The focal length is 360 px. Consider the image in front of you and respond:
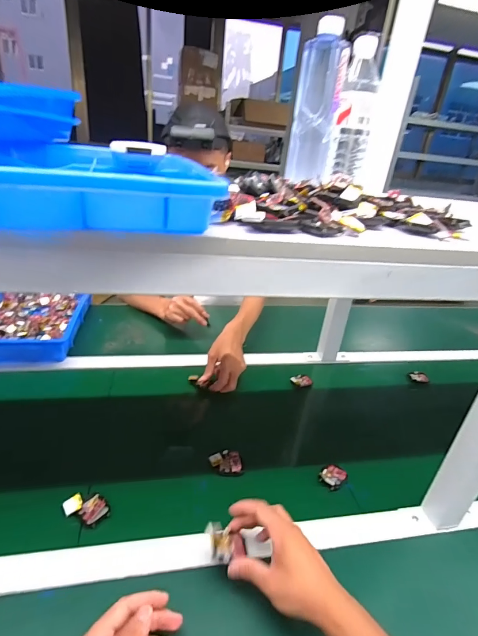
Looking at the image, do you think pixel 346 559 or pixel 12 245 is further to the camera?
pixel 346 559

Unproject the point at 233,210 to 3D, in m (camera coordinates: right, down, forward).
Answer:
(-0.005, -0.103, 0.340)

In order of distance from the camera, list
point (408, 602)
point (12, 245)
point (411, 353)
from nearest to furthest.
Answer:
point (12, 245) → point (408, 602) → point (411, 353)

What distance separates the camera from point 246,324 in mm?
837

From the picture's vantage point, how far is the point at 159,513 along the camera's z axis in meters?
0.539

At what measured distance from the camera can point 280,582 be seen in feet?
1.239

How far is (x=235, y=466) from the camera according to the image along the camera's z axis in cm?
57.7

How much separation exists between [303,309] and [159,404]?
0.713 meters

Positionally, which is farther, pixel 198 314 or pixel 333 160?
pixel 198 314

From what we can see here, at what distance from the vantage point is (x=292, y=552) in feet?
1.273

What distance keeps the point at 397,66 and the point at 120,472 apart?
4.609ft

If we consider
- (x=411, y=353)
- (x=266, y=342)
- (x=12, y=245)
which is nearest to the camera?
(x=12, y=245)

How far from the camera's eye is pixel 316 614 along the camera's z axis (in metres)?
0.357

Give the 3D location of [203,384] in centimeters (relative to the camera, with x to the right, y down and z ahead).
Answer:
(-7.5, 14.1, 75.1)

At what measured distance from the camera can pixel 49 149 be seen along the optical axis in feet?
1.486

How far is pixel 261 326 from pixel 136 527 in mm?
545

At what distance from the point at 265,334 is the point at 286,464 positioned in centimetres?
38.7

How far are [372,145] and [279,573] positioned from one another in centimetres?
72.4

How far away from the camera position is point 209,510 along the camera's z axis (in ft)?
1.837

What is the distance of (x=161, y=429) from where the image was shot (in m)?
1.310

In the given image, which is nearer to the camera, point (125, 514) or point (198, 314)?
point (125, 514)

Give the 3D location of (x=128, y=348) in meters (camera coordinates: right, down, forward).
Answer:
(-0.271, 0.074, 0.874)

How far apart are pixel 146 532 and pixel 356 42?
79.7cm
